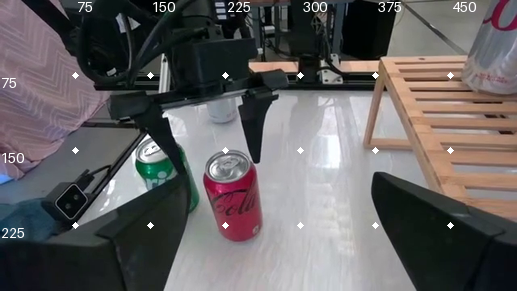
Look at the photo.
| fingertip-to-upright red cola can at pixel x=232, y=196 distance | 19.1 cm |
